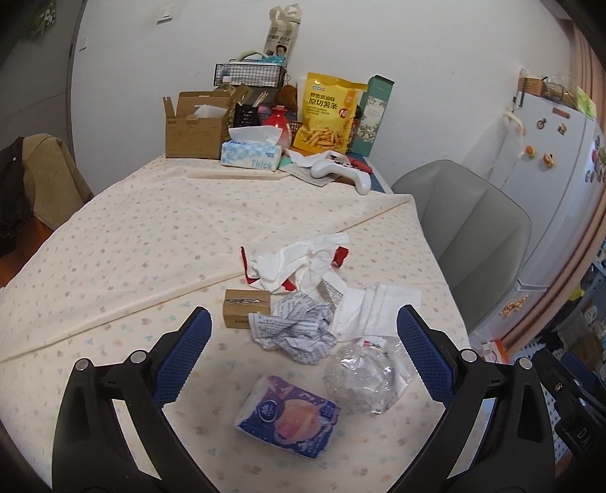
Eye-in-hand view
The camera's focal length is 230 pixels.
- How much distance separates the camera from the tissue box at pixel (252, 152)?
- The estimated depth of the tissue box at pixel (252, 152) from the camera is 0.507 meters.
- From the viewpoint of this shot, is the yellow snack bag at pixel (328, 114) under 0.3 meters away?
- no
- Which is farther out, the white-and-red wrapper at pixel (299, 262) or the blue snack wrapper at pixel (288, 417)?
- Measured from the camera, the farther of the white-and-red wrapper at pixel (299, 262) and the blue snack wrapper at pixel (288, 417) is the white-and-red wrapper.
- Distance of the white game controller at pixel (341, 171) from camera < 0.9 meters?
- yes
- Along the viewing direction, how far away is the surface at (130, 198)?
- The range from the camera to the surface at (130, 198) is 0.353 meters.
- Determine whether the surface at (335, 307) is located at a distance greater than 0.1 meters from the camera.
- yes
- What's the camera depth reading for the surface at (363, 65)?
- From the viewpoint of this photo, the surface at (363, 65) is 0.744 meters away.
